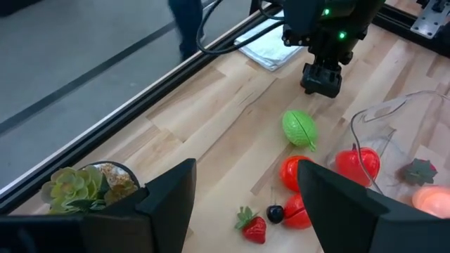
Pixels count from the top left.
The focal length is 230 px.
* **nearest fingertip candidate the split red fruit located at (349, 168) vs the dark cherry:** dark cherry
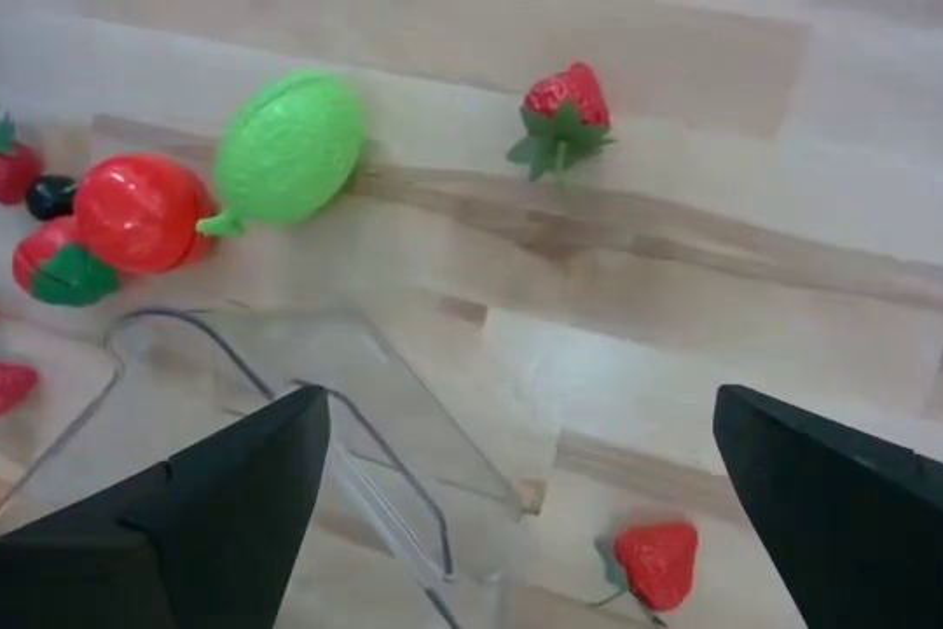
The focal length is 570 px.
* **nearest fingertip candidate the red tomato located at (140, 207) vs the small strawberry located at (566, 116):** small strawberry
